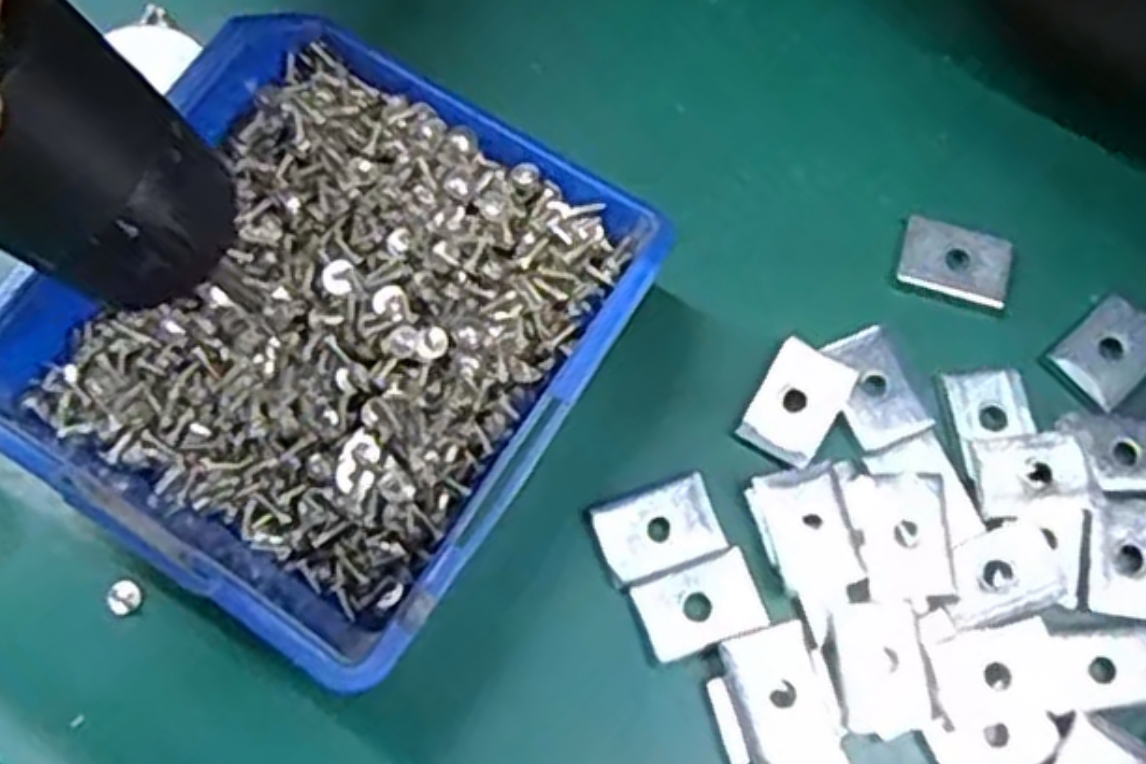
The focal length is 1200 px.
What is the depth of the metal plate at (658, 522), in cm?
28.7
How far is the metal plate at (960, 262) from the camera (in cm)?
31.0
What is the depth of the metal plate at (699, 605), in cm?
27.7
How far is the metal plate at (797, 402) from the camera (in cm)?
29.3
